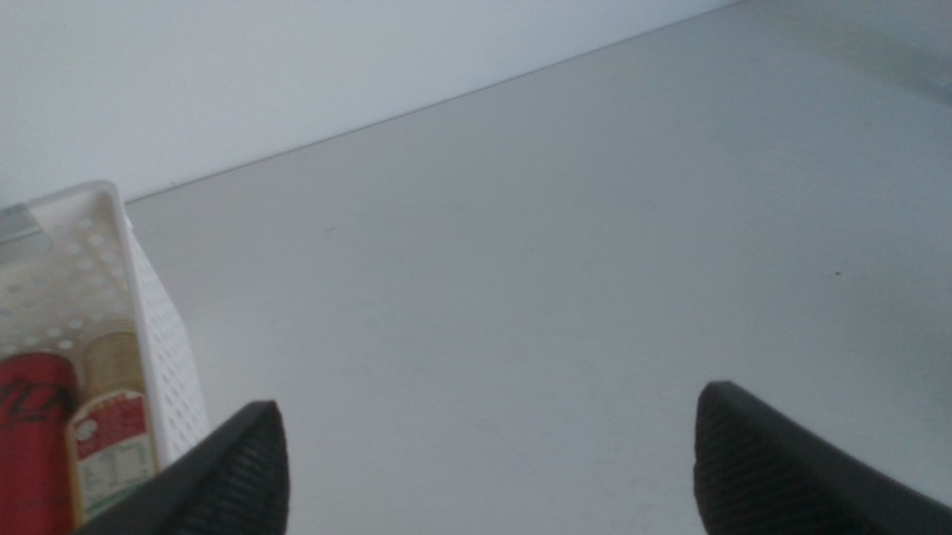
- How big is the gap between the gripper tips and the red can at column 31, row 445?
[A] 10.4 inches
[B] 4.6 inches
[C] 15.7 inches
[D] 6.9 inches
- C
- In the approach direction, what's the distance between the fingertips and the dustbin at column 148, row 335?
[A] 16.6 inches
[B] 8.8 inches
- B
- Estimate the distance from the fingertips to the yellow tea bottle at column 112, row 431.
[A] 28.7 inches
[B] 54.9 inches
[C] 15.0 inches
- C
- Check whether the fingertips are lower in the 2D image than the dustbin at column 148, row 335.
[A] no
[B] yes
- B
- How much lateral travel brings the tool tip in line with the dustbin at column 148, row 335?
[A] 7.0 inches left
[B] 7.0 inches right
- A
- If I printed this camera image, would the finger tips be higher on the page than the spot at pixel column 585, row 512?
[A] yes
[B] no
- A
